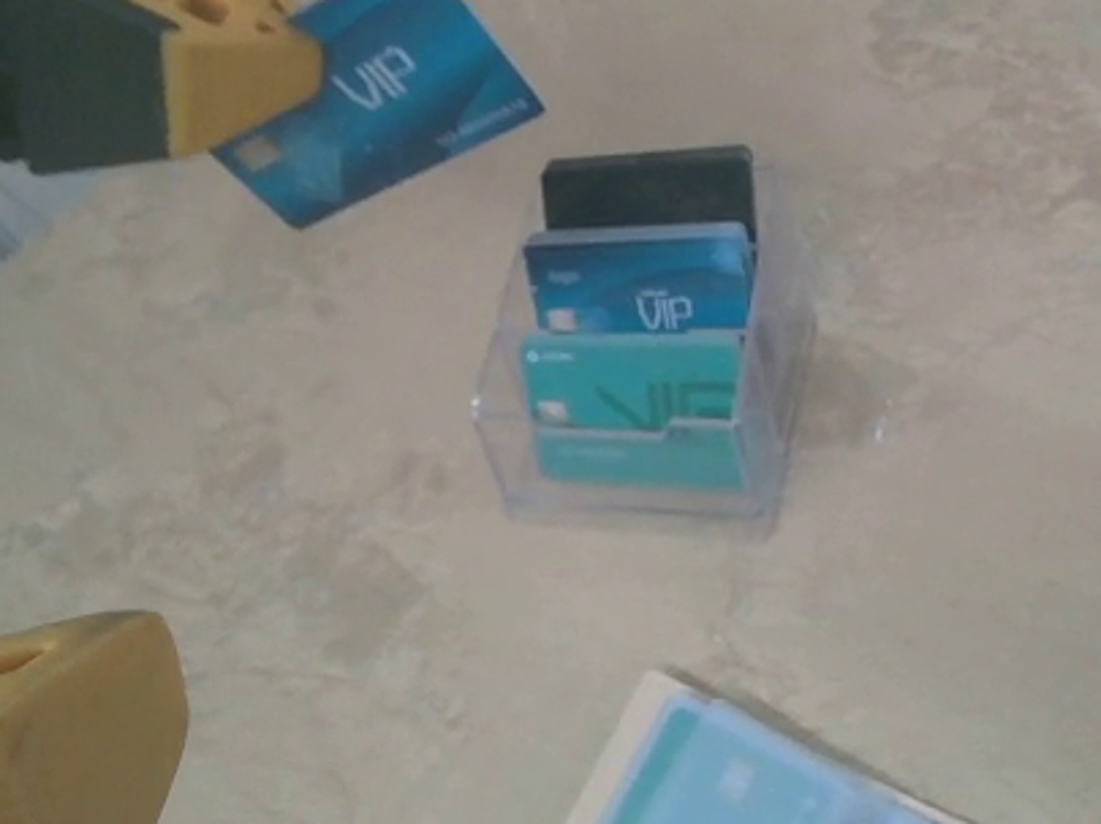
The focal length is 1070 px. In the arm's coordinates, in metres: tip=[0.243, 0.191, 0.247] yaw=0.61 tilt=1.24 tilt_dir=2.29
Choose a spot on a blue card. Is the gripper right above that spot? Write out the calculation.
Blue card: pixel (376, 91)
Where the gripper would land: below the image
Gap right in the image ≈ -0.104 m
Gap up in the image ≈ 0.180 m
Image right, in the arm's axes = (cos(yaw), sin(yaw)) = (cos(0.61), sin(0.61)) = (0.820, 0.573)
Image up, in the arm's axes = (-sin(yaw), cos(yaw)) = (-0.573, 0.820)
Move = gap right × image right + gap up × image up = -0.104 × (0.820, 0.573) + 0.180 × (-0.573, 0.820) = (-0.188, 0.088) m
Target = tip + move = (0.243, 0.191) + (-0.188, 0.088) = (0.055, 0.279) m
Length of the move = √((-0.188)² + 0.088²) = 0.208 m
Lined up (within 0.02 m)? 0.208 ≥ 0.02, so no
